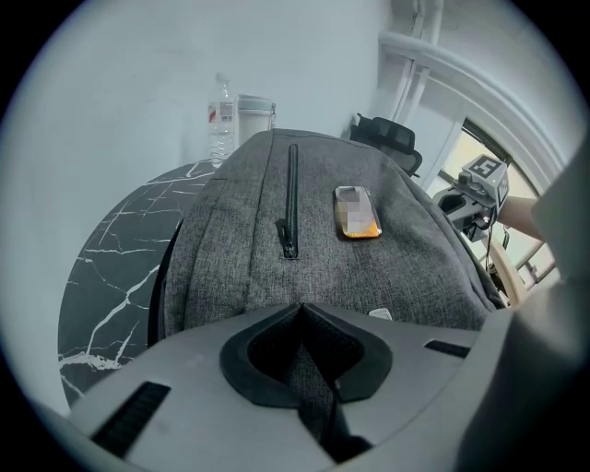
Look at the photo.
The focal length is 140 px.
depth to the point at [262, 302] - 0.110m
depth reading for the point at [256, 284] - 0.110m
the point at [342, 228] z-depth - 0.140m
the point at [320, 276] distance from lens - 0.113m
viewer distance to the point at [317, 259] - 0.122m
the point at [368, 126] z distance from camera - 0.791m
